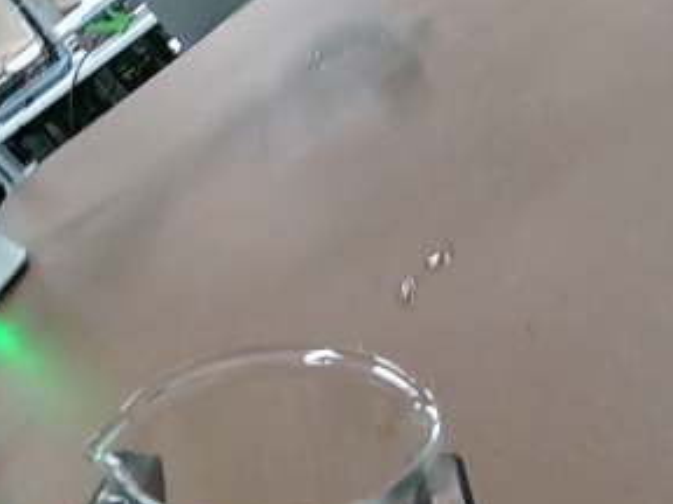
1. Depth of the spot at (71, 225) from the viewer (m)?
1.183m
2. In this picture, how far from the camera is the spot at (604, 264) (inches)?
17.0in
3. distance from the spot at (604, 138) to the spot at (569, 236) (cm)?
8.2cm
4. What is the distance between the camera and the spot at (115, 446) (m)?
0.150m
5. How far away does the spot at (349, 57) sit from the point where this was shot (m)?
0.969m
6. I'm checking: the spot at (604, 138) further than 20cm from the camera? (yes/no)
yes
